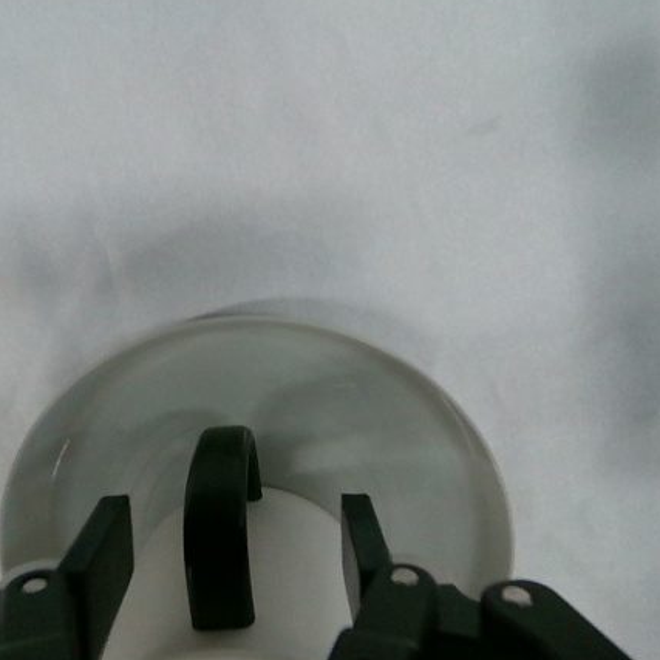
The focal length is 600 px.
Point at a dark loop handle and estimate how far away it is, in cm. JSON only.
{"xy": [221, 540], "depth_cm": 14.5}
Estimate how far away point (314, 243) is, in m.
0.21
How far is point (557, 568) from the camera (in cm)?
22.9
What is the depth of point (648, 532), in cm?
22.4
